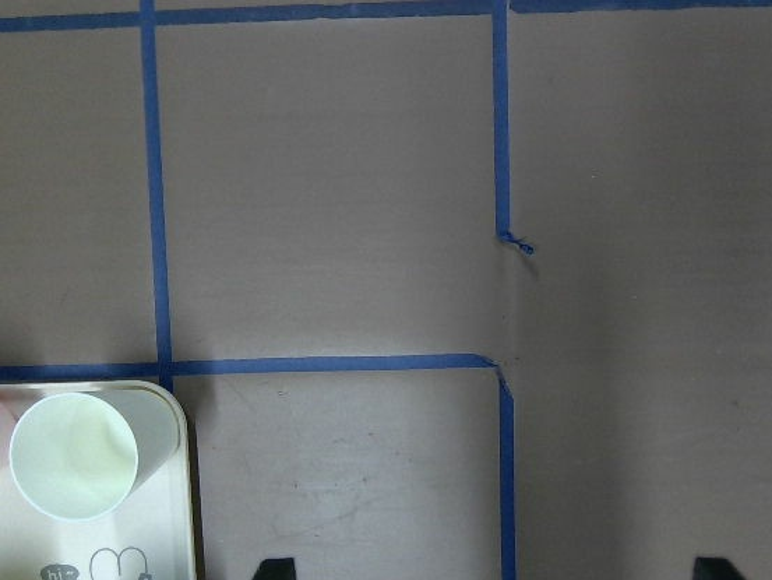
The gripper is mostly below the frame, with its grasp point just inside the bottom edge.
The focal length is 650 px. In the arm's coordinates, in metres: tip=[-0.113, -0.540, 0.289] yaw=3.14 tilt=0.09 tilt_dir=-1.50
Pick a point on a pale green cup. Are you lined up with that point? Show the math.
Pale green cup: at (78, 456)
Spot straight below the gripper: (474, 411)
Error right in the image ≈ -0.268 m
Error up in the image ≈ -0.021 m
Image right, in the arm's axes = (cos(yaw), sin(yaw)) = (cos(3.14), sin(3.14)) = (-1.000, 0.002)
Image up, in the arm's axes = (-sin(yaw), cos(yaw)) = (-0.002, -1.000)
Move = error right × image right + error up × image up = -0.268 × (-1.000, 0.002) + (-0.021) × (-0.002, -1.000) = (0.268, 0.020) m
Target = tip + move = (-0.113, -0.540) + (0.268, 0.020) = (0.155, -0.520) m
Length of the move = √(0.268² + 0.020²) = 0.269 m
Lined up (within 0.02 m)? 0.269 ≥ 0.02, so no
